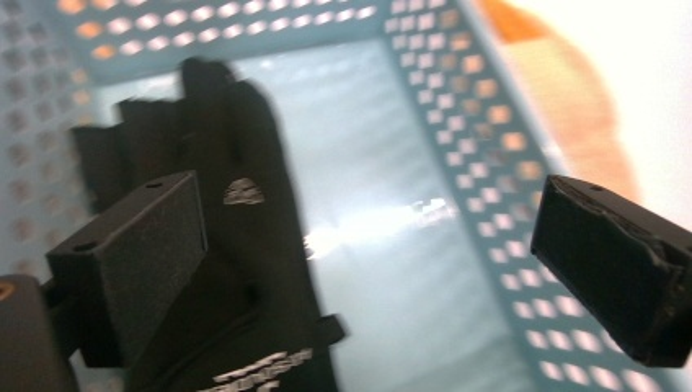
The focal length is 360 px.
Q: What distance is there between the point at x=622, y=131 and the point at x=142, y=31? (Unit: millimetres) No need to be exact.
A: 337 mm.
Q: In this picture, how far from the camera is the point at x=470, y=361? (Unit: millimetres) No need to be exact.
A: 188 mm.
Q: Camera-to-point at x=142, y=31 range? (Unit: millimetres) No need to be exact.
A: 202 mm.
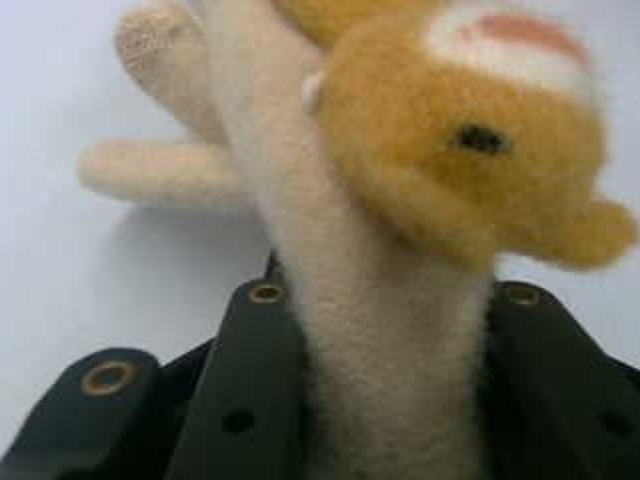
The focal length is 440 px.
Q: What distance is there between the point at x=65, y=21 and the point at x=35, y=363? (Unit: millimetres) No need to be exact.
A: 121 mm.
Q: In this picture, how far from the camera is the point at x=209, y=383? (Unit: millimetres) No need to be exact.
A: 60 mm.
Q: Camera-to-point at x=65, y=21 range? (Unit: millimetres) No need to be exact.
A: 163 mm.
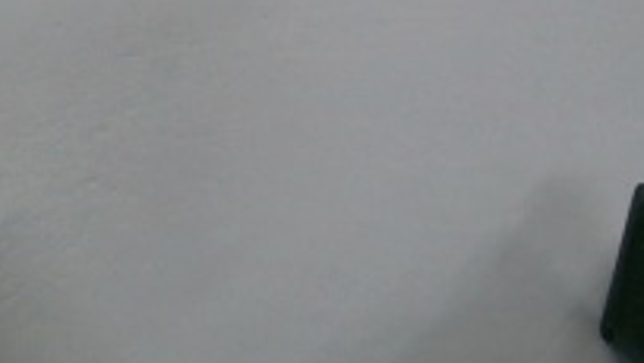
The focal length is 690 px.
Q: What distance is there between the point at x=522, y=146 and the point at x=443, y=209? (Unit: millimetres) No need to be exact.
A: 19 mm.
Q: In this picture, how far from the camera is the point at x=579, y=83? (Unit: millimetres) No need to be exact.
A: 125 mm.
Q: Camera-to-point at x=522, y=146 range? (Unit: millimetres) No need to be exact.
A: 117 mm.
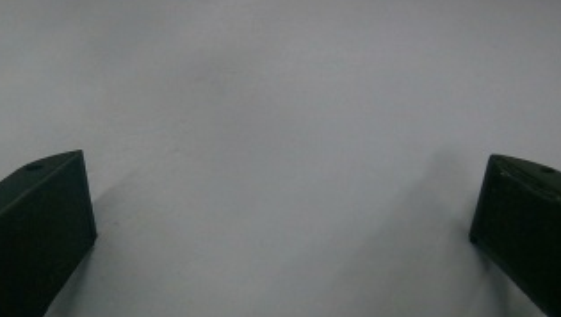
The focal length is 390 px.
Q: What distance is there between the point at x=152, y=219 and the point at x=289, y=280? (Unit: millimetres) No need to be exact.
A: 37 mm.
Q: In this picture, how far from the camera is the point at x=289, y=280? (Unit: millimetres) No need to be exact.
A: 92 mm.
Q: Camera-to-point at x=152, y=219 range? (Unit: millimetres) No need to be exact.
A: 96 mm.
